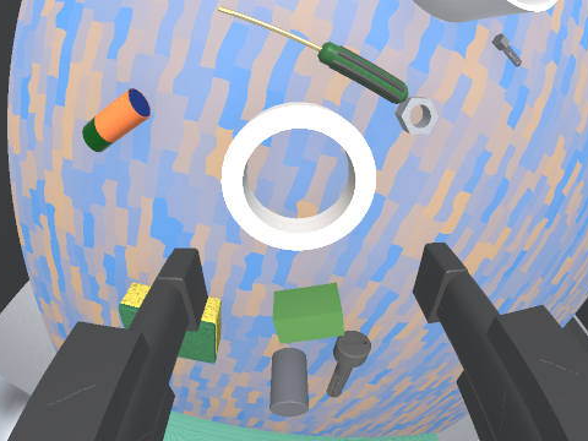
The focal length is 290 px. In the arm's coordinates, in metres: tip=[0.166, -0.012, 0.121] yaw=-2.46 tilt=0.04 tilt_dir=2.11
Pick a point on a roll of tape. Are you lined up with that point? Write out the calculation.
Roll of tape: at (312, 226)
Where the gripper would land: (301, 175)
Offset right in the picture ≈ 0.009 m
Offset up in the picture ≈ -0.034 m
Picture right, in the arm's axes = (cos(yaw), sin(yaw)) = (cos(-2.46), sin(-2.46)) = (-0.777, -0.630)
Picture up, in the arm's axes = (-sin(yaw), cos(yaw)) = (0.630, -0.777)
Move = offset right · picture right + offset up · picture up = 0.009 · (-0.777, -0.630) + (-0.034) · (0.630, -0.777) = (-0.028, 0.021) m
New position = tip + move = (0.166, -0.012) + (-0.028, 0.021) = (0.138, 0.009) m
Distance to move = √((-0.028)² + 0.021²) = 0.035 m
Lined up (within 0.02 m)? 0.035 ≥ 0.02, so no
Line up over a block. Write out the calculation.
Block: at (308, 314)
Where the gripper would land: (301, 175)
Offset right in the picture ≈ 0.006 m
Offset up in the picture ≈ -0.108 m
Picture right, in the arm's axes = (cos(yaw), sin(yaw)) = (cos(-2.46), sin(-2.46)) = (-0.777, -0.630)
Picture up, in the arm's axes = (-sin(yaw), cos(yaw)) = (0.630, -0.777)
Move = offset right · picture right + offset up · picture up = 0.006 · (-0.777, -0.630) + (-0.108) · (0.630, -0.777) = (-0.073, 0.080) m
New position = tip + move = (0.166, -0.012) + (-0.073, 0.080) = (0.093, 0.068) m
Distance to move = √((-0.073)² + 0.080²) = 0.108 m
Lined up to begin with (within 0.02 m)? 0.108 ≥ 0.02, so no
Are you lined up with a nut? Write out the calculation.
Nut: at (425, 119)
Where the gripper would land: (301, 175)
Offset right in the picture ≈ 0.090 m
Offset up in the picture ≈ 0.048 m
Picture right, in the arm's axes = (cos(yaw), sin(yaw)) = (cos(-2.46), sin(-2.46)) = (-0.777, -0.630)
Picture up, in the arm's axes = (-sin(yaw), cos(yaw)) = (0.630, -0.777)
Move = offset right · picture right + offset up · picture up = 0.090 · (-0.777, -0.630) + 0.048 · (0.630, -0.777) = (-0.040, -0.094) m
New position = tip + move = (0.166, -0.012) + (-0.040, -0.094) = (0.126, -0.106) m
Distance to move = √((-0.040)² + (-0.094)²) = 0.102 m
Lined up (within 0.02 m)? 0.102 ≥ 0.02, so no
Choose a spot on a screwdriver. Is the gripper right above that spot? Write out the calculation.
Screwdriver: at (344, 63)
Where the gripper would land: (301, 175)
Offset right in the picture ≈ 0.026 m
Offset up in the picture ≈ 0.082 m
Picture right, in the arm's axes = (cos(yaw), sin(yaw)) = (cos(-2.46), sin(-2.46)) = (-0.777, -0.630)
Picture up, in the arm's axes = (-sin(yaw), cos(yaw)) = (0.630, -0.777)
Move = offset right · picture right + offset up · picture up = 0.026 · (-0.777, -0.630) + 0.082 · (0.630, -0.777) = (0.031, -0.080) m
New position = tip + move = (0.166, -0.012) + (0.031, -0.080) = (0.197, -0.092) m
Distance to move = √(0.031² + (-0.080)²) = 0.086 m
Lined up (within 0.02 m)? 0.086 ≥ 0.02, so no
